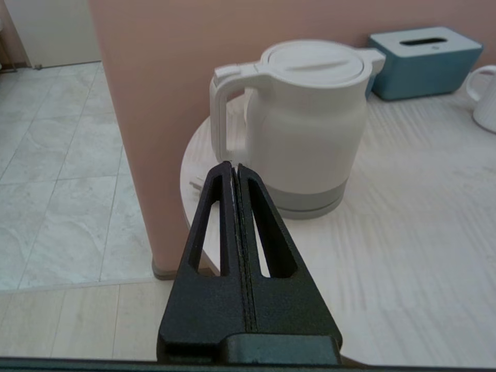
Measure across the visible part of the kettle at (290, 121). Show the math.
Real span ~ 17.8 cm
Opposite edges: (209, 96), (359, 142)
Apparent span = sqrt((359 - 209)**2 + (142 - 96)**2) = 157 px
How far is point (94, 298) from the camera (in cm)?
117.7
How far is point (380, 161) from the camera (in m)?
0.523
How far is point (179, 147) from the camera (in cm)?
84.1
